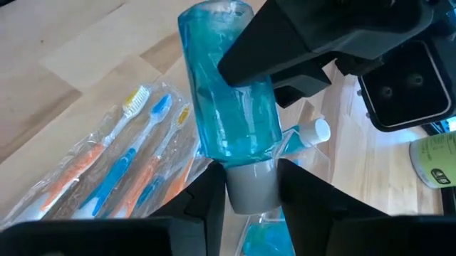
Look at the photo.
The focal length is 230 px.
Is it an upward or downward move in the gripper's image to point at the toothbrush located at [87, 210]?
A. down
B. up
A
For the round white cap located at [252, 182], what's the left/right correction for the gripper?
Left 3 mm
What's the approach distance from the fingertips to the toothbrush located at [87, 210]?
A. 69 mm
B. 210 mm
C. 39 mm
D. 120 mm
C
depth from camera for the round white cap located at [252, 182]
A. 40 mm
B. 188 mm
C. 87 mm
C
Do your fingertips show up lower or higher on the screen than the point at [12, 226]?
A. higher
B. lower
A
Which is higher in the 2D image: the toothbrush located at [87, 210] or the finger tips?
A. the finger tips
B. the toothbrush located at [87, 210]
A
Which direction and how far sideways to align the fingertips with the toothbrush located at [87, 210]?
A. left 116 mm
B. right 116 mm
A
